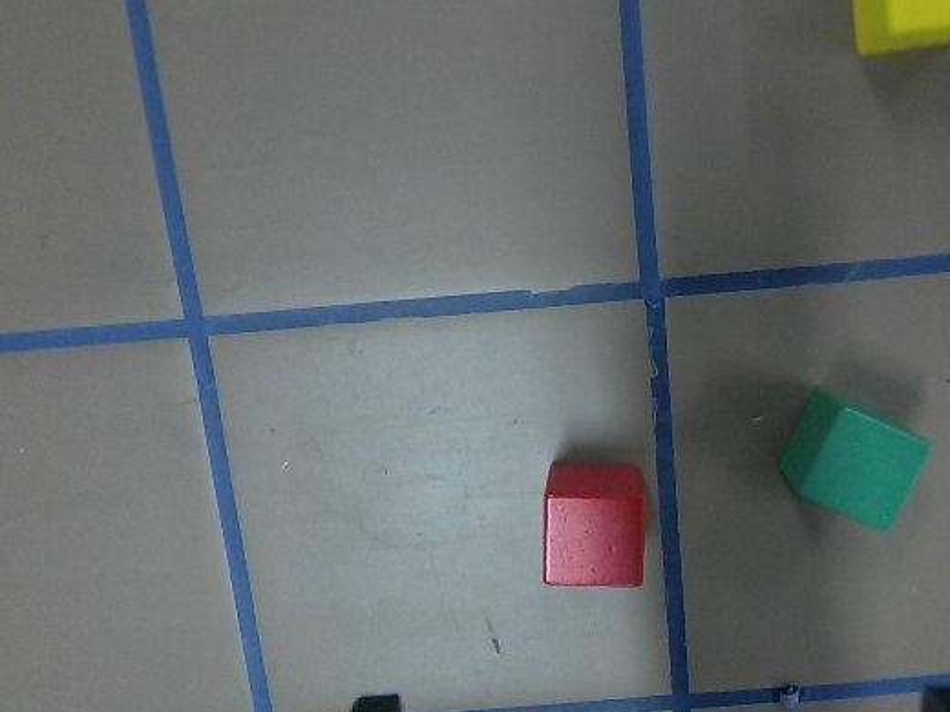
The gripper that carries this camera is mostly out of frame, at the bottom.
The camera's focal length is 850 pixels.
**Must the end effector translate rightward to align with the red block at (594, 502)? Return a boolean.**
false

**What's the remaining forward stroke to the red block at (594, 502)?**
Close to 0.246 m.

